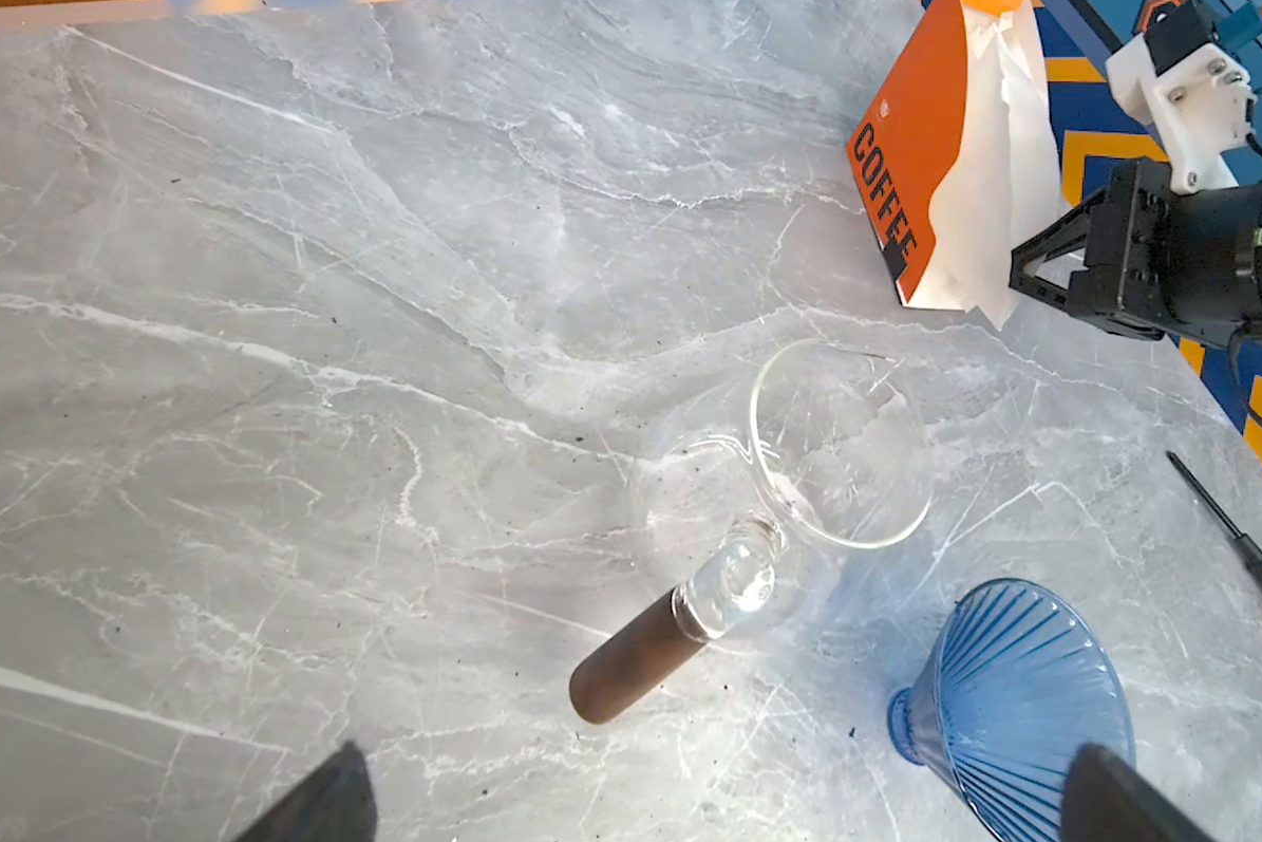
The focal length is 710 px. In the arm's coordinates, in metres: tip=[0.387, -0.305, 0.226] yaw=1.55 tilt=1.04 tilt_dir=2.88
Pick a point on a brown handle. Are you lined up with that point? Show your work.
Brown handle: at (639, 656)
Where the gripper would land if lowered vertically: (504, 818)
Offset right in the picture ≈ 0.028 m
Offset up in the picture ≈ 0.043 m
Picture right, in the arm's axes = (cos(yaw), sin(yaw)) = (cos(1.55), sin(1.55)) = (0.021, 1.000)
Picture up, in the arm's axes = (-sin(yaw), cos(yaw)) = (-1.000, 0.021)
Move = offset right · picture right + offset up · picture up = 0.028 · (0.021, 1.000) + 0.043 · (-1.000, 0.021) = (-0.042, 0.029) m
Target = tip + move = (0.387, -0.305) + (-0.042, 0.029) = (0.345, -0.276) m
Length of the move = √((-0.042)² + 0.029²) = 0.051 m
Lined up (within 0.02 m)? 0.051 ≥ 0.02, so no
